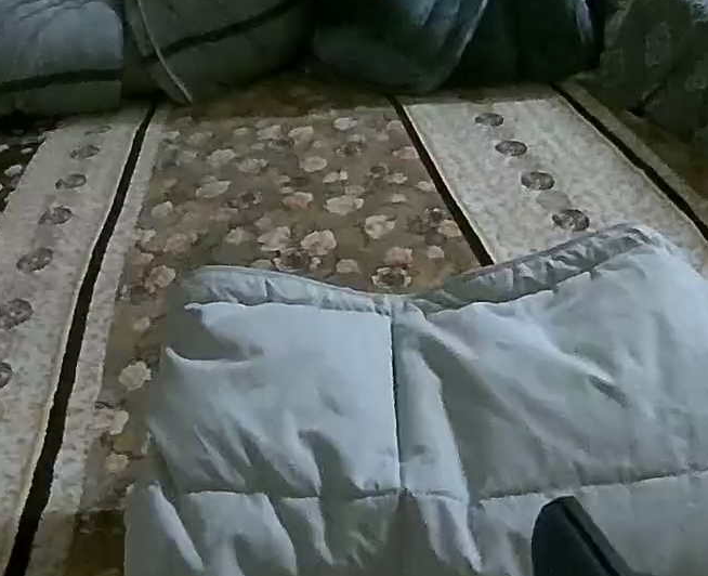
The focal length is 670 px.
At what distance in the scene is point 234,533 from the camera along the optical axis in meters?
0.299

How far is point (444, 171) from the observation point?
0.891 meters

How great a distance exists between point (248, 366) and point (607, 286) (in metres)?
0.224

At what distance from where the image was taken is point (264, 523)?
29.9 cm

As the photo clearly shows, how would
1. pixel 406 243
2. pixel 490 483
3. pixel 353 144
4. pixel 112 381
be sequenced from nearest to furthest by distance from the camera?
pixel 490 483 → pixel 112 381 → pixel 406 243 → pixel 353 144

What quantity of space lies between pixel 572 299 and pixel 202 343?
0.221 metres

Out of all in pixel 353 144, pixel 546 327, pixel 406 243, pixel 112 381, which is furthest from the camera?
pixel 353 144

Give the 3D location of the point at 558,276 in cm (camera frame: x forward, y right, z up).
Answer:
(42.1, 13.3, 0.9)

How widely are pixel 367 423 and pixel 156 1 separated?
39.93 inches

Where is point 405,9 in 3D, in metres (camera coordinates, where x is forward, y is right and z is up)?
(1.019, 0.094, 0.450)

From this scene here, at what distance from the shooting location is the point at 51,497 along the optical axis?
46.4 centimetres

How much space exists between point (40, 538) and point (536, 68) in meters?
1.064

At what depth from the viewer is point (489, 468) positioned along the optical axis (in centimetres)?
31.0

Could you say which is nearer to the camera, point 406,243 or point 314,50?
point 406,243

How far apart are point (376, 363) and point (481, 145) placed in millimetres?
679

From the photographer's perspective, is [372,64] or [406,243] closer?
[406,243]

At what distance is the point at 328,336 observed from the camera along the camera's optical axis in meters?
0.366

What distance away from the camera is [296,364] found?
34.8 cm

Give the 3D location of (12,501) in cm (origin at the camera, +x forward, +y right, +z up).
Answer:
(45.8, -26.6, -16.8)

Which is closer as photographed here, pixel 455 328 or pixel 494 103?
pixel 455 328

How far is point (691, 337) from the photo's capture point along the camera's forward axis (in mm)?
360

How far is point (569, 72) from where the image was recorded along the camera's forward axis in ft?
3.718

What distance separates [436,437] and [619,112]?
2.943 feet
